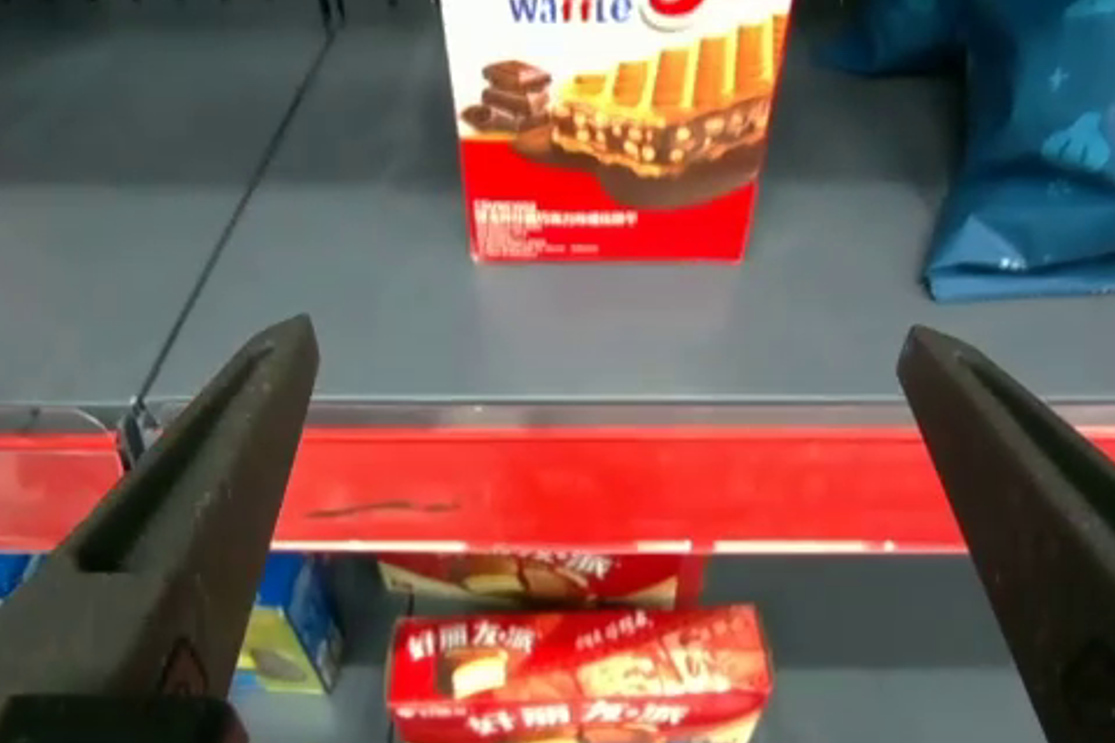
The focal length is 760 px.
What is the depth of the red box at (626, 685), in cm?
48.1
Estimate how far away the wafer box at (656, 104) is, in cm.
25.0
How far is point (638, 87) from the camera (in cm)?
24.5
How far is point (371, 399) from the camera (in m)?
0.235
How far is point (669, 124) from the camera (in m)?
0.254
